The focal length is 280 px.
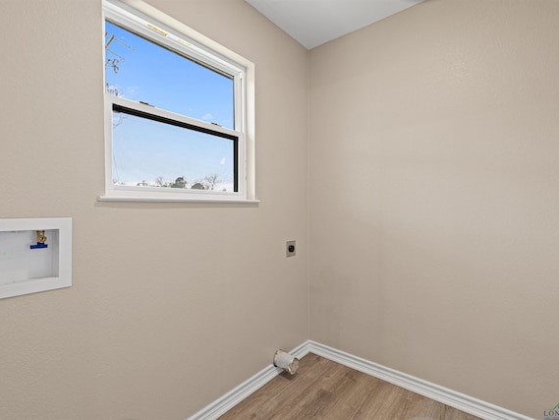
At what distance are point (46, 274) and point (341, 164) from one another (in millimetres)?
1861

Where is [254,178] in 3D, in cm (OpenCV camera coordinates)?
(-17, -21, 187)

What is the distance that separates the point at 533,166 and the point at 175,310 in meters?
2.01

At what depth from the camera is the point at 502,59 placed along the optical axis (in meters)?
1.56

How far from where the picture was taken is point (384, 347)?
1986 millimetres

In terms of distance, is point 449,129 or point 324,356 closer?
point 449,129

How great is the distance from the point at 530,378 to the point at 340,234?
4.25 feet

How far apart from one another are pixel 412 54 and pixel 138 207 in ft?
6.22

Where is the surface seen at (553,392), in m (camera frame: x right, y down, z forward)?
(1.40, 0.94, 1.46)

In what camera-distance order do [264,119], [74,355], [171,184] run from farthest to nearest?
[264,119], [171,184], [74,355]

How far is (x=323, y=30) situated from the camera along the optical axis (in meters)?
2.07

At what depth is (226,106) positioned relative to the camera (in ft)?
6.02

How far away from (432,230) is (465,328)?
0.60m

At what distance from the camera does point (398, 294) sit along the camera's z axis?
1.93 metres

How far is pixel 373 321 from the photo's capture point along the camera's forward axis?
203 centimetres

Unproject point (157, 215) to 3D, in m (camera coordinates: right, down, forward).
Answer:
(-0.59, 0.03, 1.35)

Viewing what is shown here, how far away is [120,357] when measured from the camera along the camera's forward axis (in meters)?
1.22

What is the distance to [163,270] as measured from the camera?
53.8 inches

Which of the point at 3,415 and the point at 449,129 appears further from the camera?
the point at 449,129

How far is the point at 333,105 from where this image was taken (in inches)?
86.4

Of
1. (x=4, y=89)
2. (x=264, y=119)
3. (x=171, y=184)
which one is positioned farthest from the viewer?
(x=264, y=119)

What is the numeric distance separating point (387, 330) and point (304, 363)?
0.69 m
